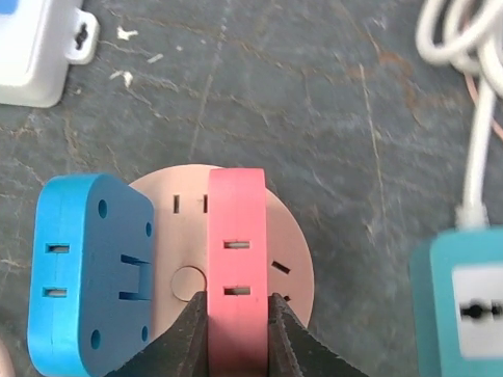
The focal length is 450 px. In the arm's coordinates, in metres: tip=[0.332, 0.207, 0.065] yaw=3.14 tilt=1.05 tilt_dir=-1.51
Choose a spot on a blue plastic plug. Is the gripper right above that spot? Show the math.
Blue plastic plug: pixel (88, 332)
Spot straight below the gripper: (239, 301)
Error right in the image: about -0.041 m
Error up in the image: about -0.010 m
Image right, in the arm's axes = (cos(yaw), sin(yaw)) = (cos(3.14), sin(3.14)) = (-1.000, 0.002)
Image up, in the arm's axes = (-sin(yaw), cos(yaw)) = (-0.002, -1.000)
Move = error right * image right + error up * image up = -0.041 * (-1.000, 0.002) + (-0.010) * (-0.002, -1.000) = (0.041, 0.010) m
Target = tip + move = (0.332, 0.207) + (0.041, 0.010) = (0.373, 0.217) m
Length of the move = sqrt(0.041^2 + 0.010^2) = 0.042 m
Lined up (within 0.02 m)? 0.042 >= 0.02, so no
